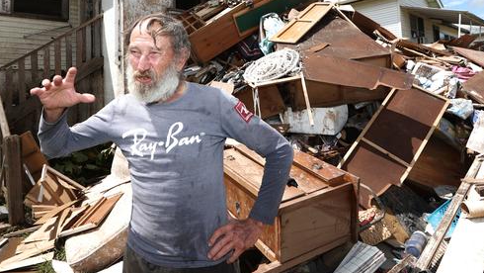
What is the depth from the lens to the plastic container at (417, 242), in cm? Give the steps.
Edge pixels: (422, 231), (409, 255)
Real size across the view ≈ 31.5 cm
Size in pixels = √((422 - 409)² + (255 - 231)²) = 27 px
Focal length ≈ 330 px
Distance from the camera = focal length · real size / size in pixels = 330 · 31.5 / 27 = 385.0 cm
